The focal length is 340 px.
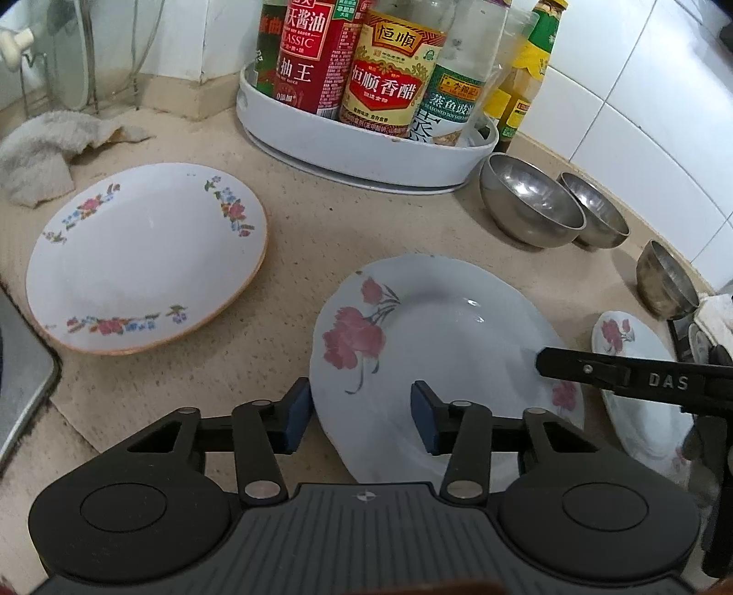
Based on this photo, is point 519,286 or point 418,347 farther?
point 519,286

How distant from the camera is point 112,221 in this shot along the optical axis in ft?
0.62

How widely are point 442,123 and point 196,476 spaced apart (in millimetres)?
311

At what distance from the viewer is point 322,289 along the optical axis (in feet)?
0.70

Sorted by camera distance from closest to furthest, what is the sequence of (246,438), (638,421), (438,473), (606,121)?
(246,438) < (438,473) < (638,421) < (606,121)

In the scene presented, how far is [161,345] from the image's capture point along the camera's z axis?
0.528 ft

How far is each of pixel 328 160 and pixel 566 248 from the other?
10.95 inches

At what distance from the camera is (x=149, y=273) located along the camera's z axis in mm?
177

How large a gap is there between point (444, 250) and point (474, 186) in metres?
0.14

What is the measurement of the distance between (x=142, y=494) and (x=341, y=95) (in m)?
0.29

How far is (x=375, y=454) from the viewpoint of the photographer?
0.14 m

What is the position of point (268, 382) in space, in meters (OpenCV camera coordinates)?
(-0.051, 0.037, 0.168)

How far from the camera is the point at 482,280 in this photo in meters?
0.20

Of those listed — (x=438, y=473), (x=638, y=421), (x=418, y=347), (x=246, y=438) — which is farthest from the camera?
(x=638, y=421)

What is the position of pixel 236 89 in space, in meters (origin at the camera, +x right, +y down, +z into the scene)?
(-0.158, -0.267, 0.325)

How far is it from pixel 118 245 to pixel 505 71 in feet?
1.40

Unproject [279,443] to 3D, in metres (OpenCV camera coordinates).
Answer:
(-0.027, 0.041, 0.097)

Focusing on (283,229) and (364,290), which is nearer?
(364,290)

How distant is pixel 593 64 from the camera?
0.31 meters

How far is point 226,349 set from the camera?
0.17 metres

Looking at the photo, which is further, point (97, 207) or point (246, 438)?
point (97, 207)

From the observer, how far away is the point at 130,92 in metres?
0.28

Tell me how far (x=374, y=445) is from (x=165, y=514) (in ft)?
0.33
